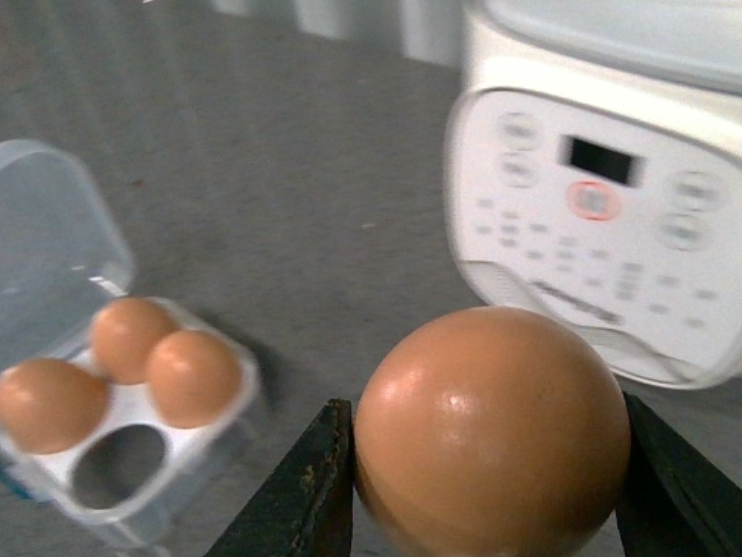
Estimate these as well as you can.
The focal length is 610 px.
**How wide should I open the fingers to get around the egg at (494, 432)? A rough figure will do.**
4cm.

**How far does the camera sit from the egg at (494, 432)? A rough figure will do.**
8cm.

